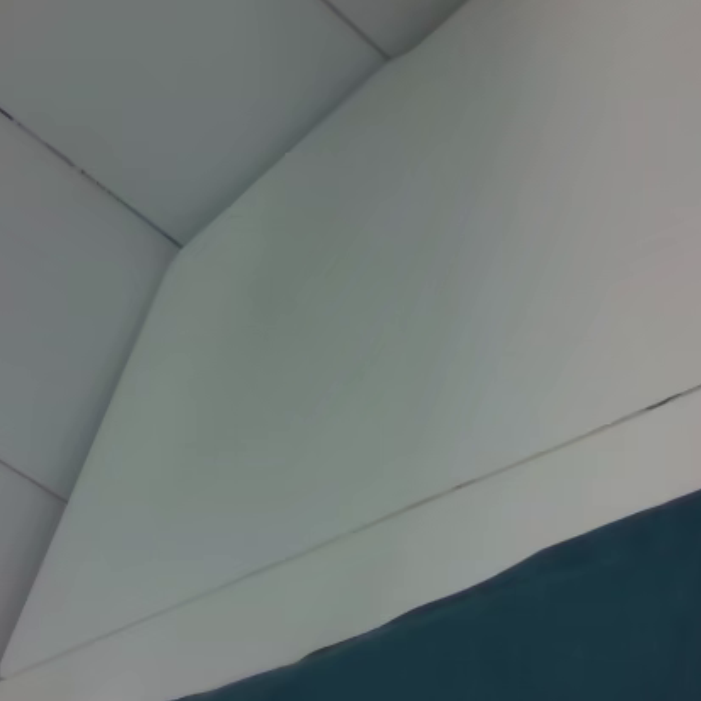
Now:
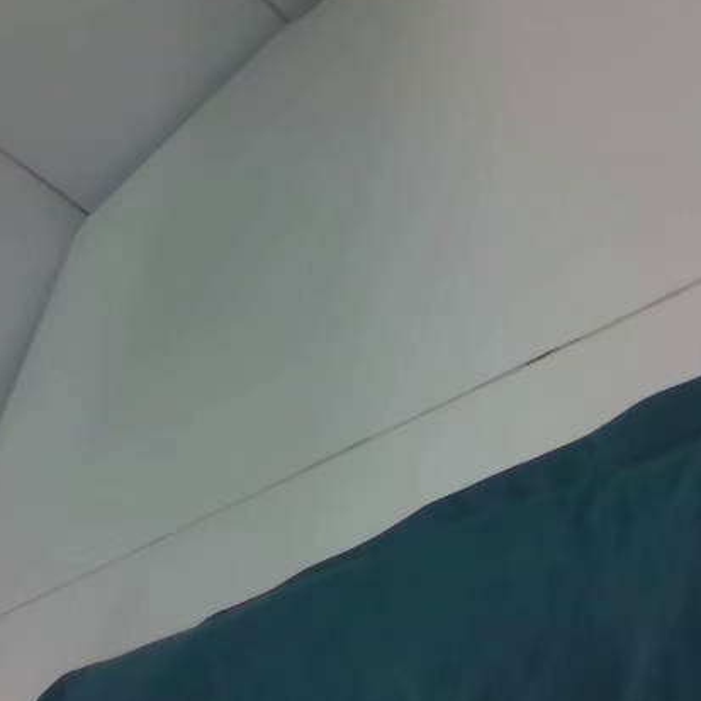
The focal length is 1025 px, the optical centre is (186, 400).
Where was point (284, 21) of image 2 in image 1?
[385, 58]
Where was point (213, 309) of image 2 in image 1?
[310, 343]
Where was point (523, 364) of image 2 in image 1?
[648, 407]
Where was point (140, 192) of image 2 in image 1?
[233, 225]
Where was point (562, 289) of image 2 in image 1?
[690, 331]
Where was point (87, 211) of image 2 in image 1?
[180, 244]
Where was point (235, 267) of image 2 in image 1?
[333, 301]
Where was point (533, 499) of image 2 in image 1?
[662, 548]
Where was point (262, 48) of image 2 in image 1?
[360, 84]
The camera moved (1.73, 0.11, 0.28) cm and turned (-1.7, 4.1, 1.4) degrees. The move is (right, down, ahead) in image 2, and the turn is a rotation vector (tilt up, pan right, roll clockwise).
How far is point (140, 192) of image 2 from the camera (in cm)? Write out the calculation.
In image 1: (233, 225)
Lens distortion: small
Without the rotation = (233, 225) rotated by (1.7, -4.1, -1.4) degrees = (155, 193)
Disparity in x = 155 − 140 = 15 px
Pixels from centre = 155 − 186 = -31 px
Depth = (focal length × move right − pixels from centre × move ahead) ÷ disparity = (1025 × 1.73 − (-31) × 0.28) ÷ 15 = (1773.25 − (-8.68)) ÷ 15 = 1781.93 ÷ 15 = 118.8 cm
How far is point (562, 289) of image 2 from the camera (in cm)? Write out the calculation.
In image 1: (690, 331)
Lens distortion: too large to triangulate
Depth by eye ≈ 45.8 cm
